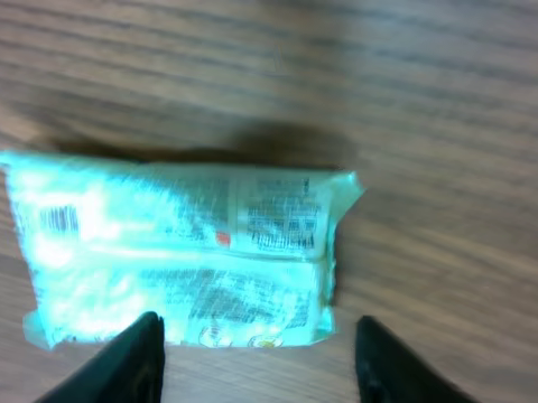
> Say the move that gets the fingers lined up with the teal-green plastic packet. Answer in metres. Number only. Positive means right and up.
(-0.026, 0.009)
> What depth would a depth sensor at the camera report for the teal-green plastic packet in metres? Number only.
0.120
